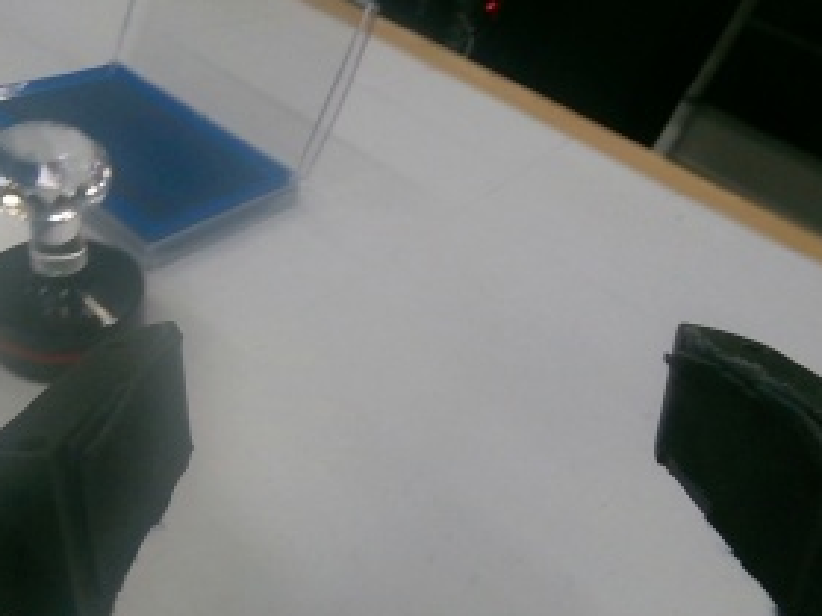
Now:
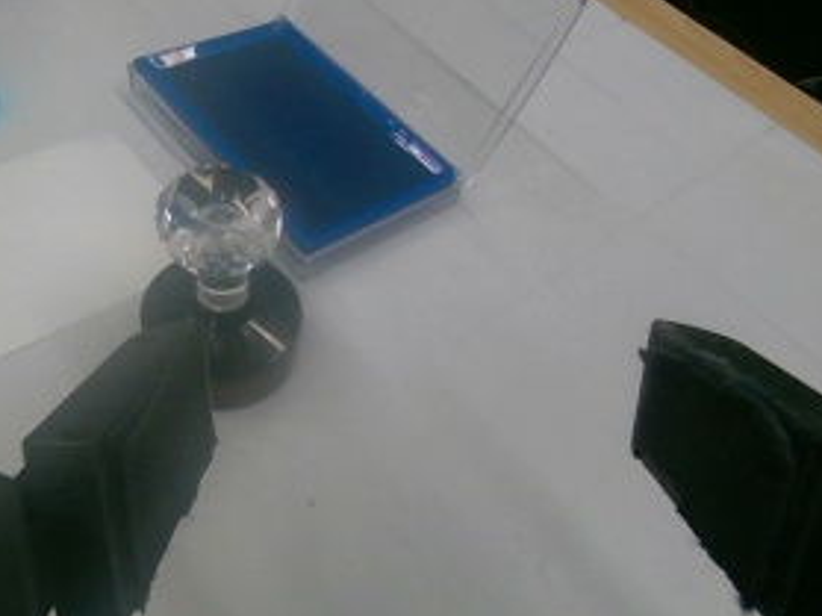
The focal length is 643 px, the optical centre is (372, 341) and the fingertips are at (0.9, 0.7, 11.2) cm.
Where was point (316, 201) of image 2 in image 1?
[156, 199]
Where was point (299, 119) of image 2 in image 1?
[135, 137]
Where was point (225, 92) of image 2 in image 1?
[60, 119]
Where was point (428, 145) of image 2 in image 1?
[259, 155]
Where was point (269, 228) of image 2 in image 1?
[96, 176]
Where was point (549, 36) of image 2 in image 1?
[343, 62]
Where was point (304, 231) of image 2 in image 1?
[147, 221]
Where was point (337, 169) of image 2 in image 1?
[175, 174]
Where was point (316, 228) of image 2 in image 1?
[159, 220]
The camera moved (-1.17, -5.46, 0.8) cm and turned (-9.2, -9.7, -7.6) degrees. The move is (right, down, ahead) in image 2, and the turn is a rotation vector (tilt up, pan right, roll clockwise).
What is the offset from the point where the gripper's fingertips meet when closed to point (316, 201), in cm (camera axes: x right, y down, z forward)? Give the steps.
Same point in image 1: (156, 199)
Lens distortion: small
Corrected for the turn = (156, 199) rotated by (9.2, 9.7, 7.6) degrees = (291, 73)
Disparity in y = 73 - 201 = -128 px
Pixels from centre = 73 - 341 = -268 px
Depth = (focal length * move down - pixels from centre * move ahead) / disparity = (643 * (-5.46) - (-268) * 0.8) / (-128) = (-3510.78 - (-214.4)) / (-128) = -3296.38 / (-128) = 25.8 cm
Right of the camera = (x - centre x) * depth / focal length = (316 - 372) * 25.8 / 643 = -2.2 cm
Down from the camera = (y - centre y) * depth / focal length = (201 - 341) * 25.8 / 643 = -5.6 cm
Offset = (right, down, depth) - fingertips = (-2.2, -5.6, 25.8) - (0.9, 0.7, 11.2) = (-3.1, -6.3, 14.6) cm
Between the fingers? no
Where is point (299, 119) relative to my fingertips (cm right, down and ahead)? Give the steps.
Same point in image 1: (135, 137)
Lens distortion: small
Corrected for the turn = (135, 137) rotated by (9.2, 9.7, 7.6) degrees = (277, 4)
Disparity in y = 4 - 119 = -115 px
Pixels from centre = 4 - 341 = -337 px
Depth = (focal length * move down - pixels from centre * move ahead) / disparity = (643 * (-5.46) - (-337) * 0.8) / (-115) = (-3510.78 - (-269.6)) / (-115) = -3241.18 / (-115) = 28.2 cm
Right of the camera = (x - centre x) * depth / focal length = (299 - 372) * 28.2 / 643 = -3.2 cm
Down from the camera = (y - centre y) * depth / focal length = (119 - 341) * 28.2 / 643 = -9.7 cm
Offset = (right, down, depth) - fingertips = (-3.2, -9.7, 28.2) - (0.9, 0.7, 11.2) = (-4.1, -10.4, 17.0) cm
Between the fingers? no
